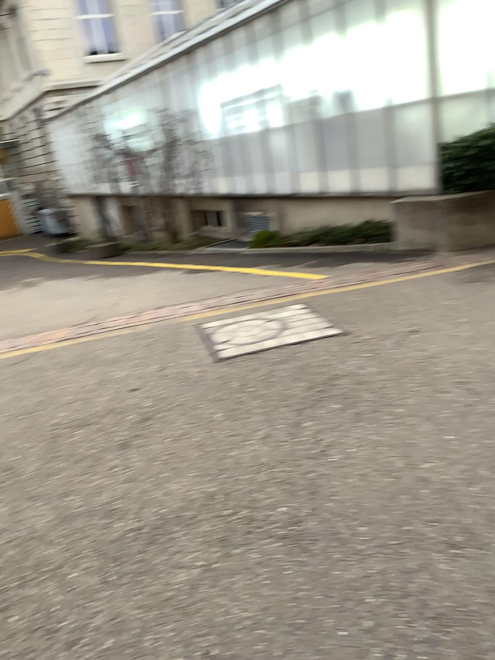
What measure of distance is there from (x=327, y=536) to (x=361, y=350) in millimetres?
2098

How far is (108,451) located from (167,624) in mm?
1398

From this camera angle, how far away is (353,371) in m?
3.78

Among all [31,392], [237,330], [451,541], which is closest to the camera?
[451,541]

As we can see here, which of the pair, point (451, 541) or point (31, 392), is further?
point (31, 392)

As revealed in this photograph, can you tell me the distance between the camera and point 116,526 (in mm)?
2473

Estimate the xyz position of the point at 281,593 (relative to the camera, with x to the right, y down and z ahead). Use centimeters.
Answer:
(13, 98, 197)

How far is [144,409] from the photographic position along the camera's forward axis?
11.9 ft

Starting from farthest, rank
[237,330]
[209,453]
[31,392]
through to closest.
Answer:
[237,330], [31,392], [209,453]

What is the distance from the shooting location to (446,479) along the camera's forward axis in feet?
8.11

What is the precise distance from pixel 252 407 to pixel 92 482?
1075mm

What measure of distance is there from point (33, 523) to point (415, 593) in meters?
1.75

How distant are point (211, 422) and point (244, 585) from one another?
4.48 ft

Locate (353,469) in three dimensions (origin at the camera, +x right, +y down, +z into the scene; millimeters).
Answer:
(519, 710, 2643)

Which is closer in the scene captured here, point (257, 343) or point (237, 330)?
point (257, 343)

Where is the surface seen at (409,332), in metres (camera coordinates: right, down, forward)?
(1.32, 0.08, 4.39)

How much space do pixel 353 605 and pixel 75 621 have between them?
3.28 ft

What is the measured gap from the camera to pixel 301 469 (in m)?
2.71

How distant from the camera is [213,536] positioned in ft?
7.61

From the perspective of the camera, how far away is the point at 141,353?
15.5 ft

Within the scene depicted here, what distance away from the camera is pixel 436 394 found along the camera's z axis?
3281 millimetres

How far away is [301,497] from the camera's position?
2.49 meters
